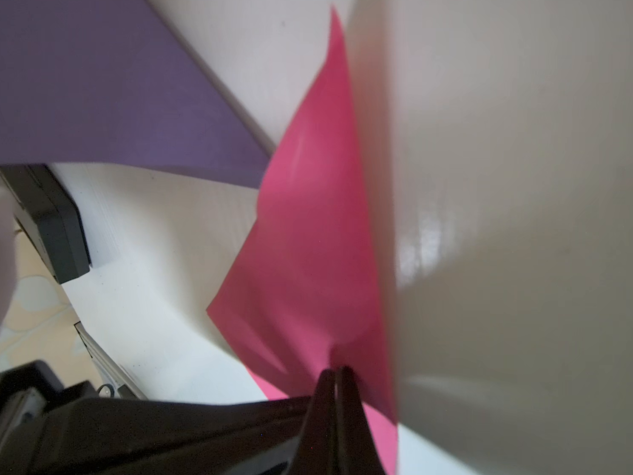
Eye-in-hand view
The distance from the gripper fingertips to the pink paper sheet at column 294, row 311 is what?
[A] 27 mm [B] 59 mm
A
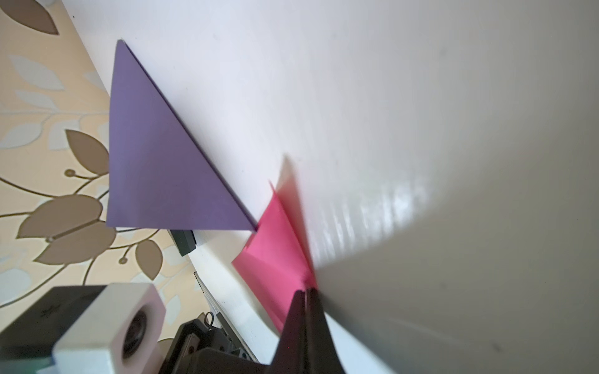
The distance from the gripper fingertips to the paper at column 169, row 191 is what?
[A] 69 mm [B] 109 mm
B
